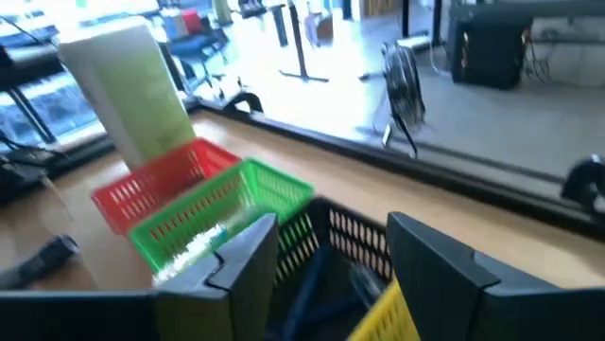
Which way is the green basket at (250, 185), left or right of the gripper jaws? Confirmed: left.
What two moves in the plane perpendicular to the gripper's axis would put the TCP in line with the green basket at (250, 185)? It's 8.1 cm left and 9.2 cm down in the gripper's frame.
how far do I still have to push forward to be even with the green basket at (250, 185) Around 24.5 cm forward.
